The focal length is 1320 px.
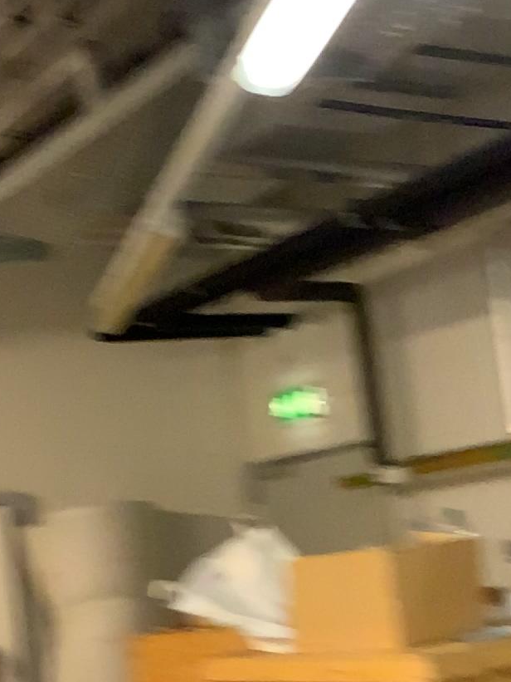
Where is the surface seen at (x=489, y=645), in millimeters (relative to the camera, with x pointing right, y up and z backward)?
(591, -770, -3318)

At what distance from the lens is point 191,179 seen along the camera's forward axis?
398 cm

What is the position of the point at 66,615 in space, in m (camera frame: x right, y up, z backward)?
(-0.71, -1.03, -4.95)

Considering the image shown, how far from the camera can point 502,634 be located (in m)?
3.35

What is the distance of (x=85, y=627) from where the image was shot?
4948mm

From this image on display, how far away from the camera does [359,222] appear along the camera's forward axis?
496 centimetres

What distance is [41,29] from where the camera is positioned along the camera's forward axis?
4.17 m

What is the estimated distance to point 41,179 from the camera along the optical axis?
13.3 feet

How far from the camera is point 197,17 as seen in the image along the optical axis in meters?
4.60

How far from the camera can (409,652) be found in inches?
134

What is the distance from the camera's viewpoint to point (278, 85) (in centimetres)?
325
